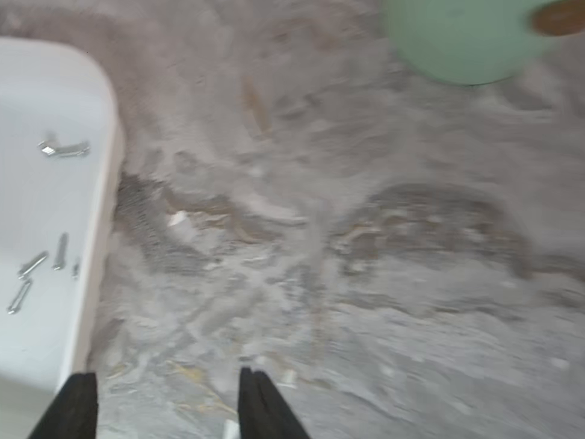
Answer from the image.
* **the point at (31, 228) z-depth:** 0.260 m.
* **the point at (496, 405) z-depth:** 0.298 m.
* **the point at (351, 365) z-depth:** 0.288 m.
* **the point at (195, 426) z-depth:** 0.272 m.
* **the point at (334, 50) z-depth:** 0.298 m.
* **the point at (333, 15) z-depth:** 0.300 m.
